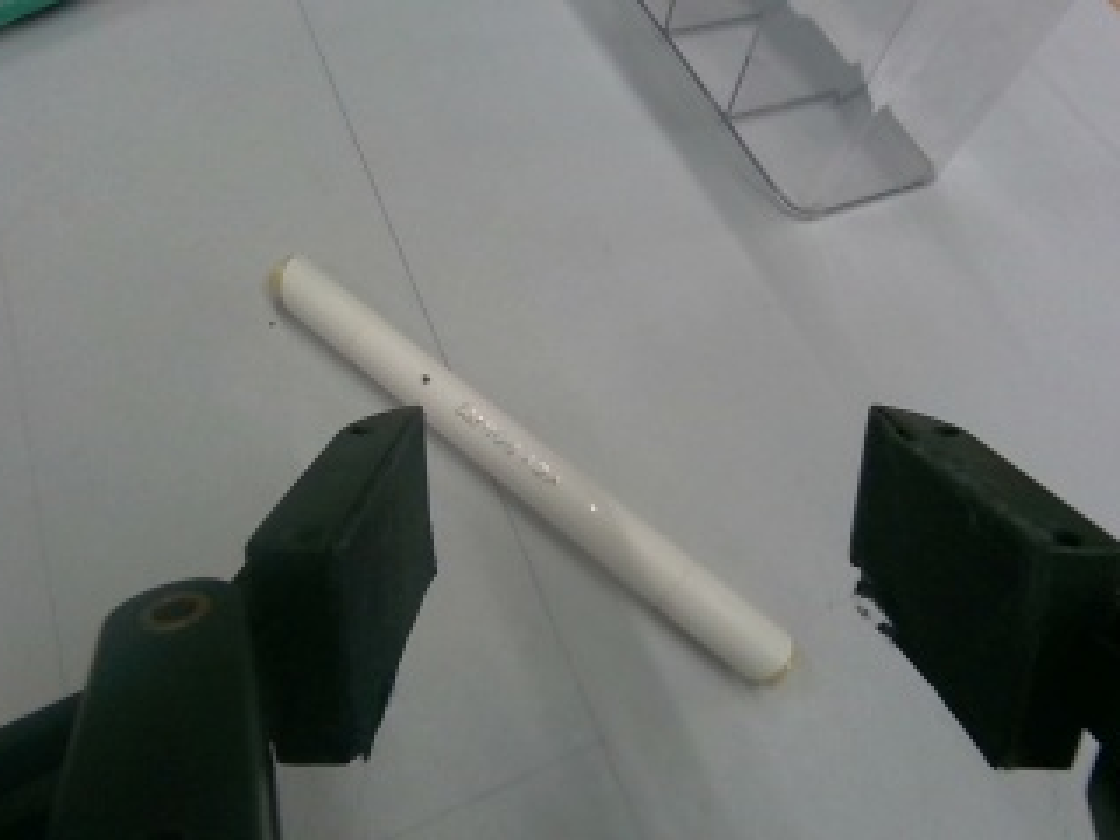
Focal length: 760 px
Suppose a half-photo thumbnail must exclude the part of the box near [813, 89]. Which half, right or left, should it show?
left
Which side should I shove the box near [813, 89] from, left or right, so it slides out of the frame across the closer side edge?
left
